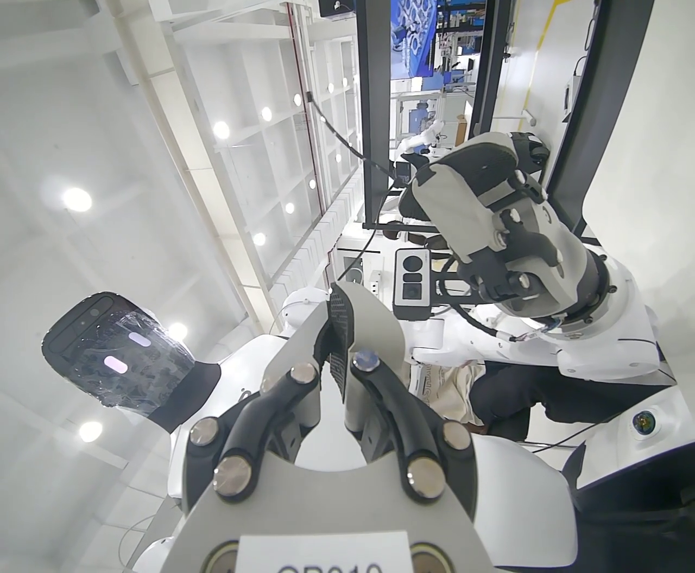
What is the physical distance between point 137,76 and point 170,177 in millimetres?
888

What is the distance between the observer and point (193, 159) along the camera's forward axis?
8.062 ft

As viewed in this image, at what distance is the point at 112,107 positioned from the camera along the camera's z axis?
2.09m

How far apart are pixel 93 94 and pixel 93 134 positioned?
32.9cm

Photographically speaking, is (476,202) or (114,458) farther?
(114,458)

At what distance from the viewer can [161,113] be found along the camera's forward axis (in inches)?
88.80

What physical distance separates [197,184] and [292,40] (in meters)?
2.64

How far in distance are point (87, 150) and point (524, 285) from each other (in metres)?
3.05

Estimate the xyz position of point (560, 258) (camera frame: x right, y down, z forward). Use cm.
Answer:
(11.3, -1.0, 12.7)

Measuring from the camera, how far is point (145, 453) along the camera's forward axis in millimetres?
2799

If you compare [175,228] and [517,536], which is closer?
[517,536]

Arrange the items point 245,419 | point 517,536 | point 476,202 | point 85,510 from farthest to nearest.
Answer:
point 85,510 → point 517,536 → point 476,202 → point 245,419

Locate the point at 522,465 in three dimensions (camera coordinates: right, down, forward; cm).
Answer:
(27.5, 28.2, 36.3)

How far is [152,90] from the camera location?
84.68 inches

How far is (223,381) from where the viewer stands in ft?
1.29

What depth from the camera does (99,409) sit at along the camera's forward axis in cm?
236.8

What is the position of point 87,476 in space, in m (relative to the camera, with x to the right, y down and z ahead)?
(-2.471, 1.956, 2.303)

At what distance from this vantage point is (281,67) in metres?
3.45

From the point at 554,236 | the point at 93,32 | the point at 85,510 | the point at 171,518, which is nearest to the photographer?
the point at 554,236

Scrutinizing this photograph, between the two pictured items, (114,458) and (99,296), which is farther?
(114,458)

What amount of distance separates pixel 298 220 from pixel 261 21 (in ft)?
8.25

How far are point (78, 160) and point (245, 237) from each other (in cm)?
150.9

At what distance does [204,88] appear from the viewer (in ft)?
8.50
